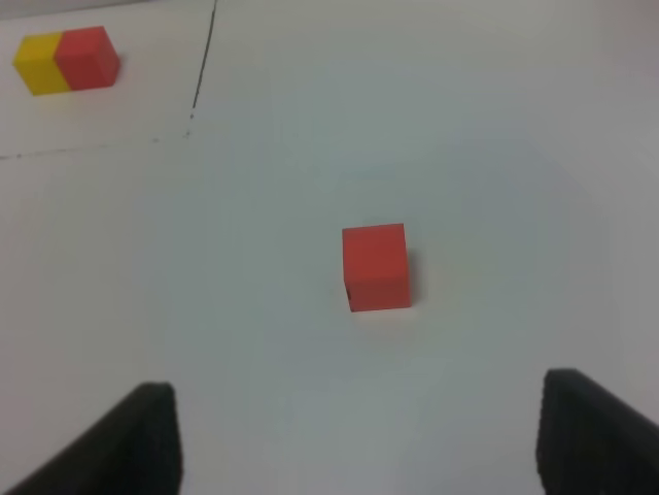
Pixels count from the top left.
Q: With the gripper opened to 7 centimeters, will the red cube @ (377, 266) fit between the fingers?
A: yes
